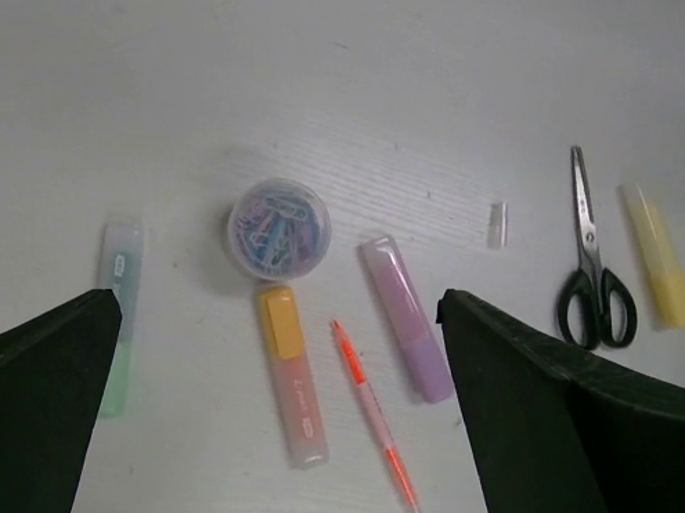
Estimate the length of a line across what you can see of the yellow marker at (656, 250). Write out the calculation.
True size ≈ 11.5 cm
Edge pixels: (635, 184), (682, 327)
Size in pixels = √((682 − 635)² + (327 − 184)²) = 151 px
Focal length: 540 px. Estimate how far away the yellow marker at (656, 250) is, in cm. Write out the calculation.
Depth = focal length × true size / size in pixels = 540 × 11.5 / 151 = 41.1 cm
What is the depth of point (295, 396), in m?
0.344
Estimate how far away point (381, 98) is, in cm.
38.5
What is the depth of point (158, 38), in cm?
35.3
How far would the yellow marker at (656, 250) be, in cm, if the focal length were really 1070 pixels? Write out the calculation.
Depth = focal length × true size / size in pixels = 1070 × 11.5 / 151 = 81.5 cm
